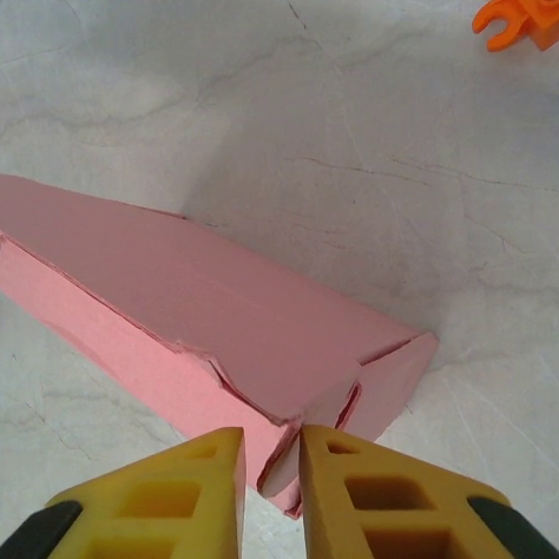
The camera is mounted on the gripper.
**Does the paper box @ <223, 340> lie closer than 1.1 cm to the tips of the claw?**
no

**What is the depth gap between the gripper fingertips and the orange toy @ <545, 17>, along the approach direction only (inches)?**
Around 4.6 in to go.

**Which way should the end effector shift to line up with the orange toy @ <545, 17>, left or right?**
For the orange toy @ <545, 17>, it's right.

